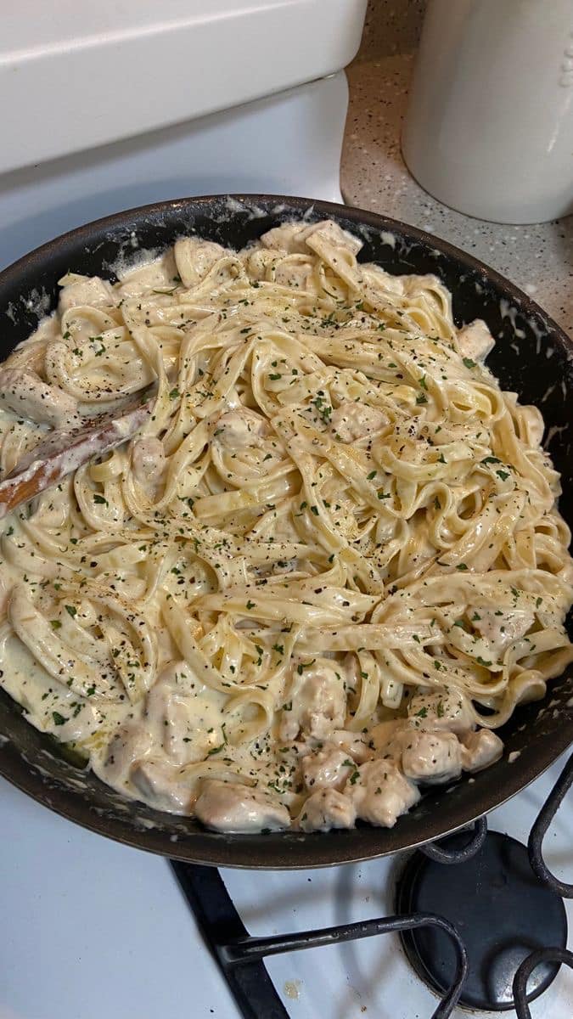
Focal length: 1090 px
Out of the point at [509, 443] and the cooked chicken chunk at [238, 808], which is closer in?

The cooked chicken chunk at [238, 808]

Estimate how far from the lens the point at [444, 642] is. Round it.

54 centimetres

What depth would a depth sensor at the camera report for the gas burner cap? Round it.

51 centimetres

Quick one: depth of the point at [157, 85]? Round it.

52 centimetres

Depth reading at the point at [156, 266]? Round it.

63 centimetres

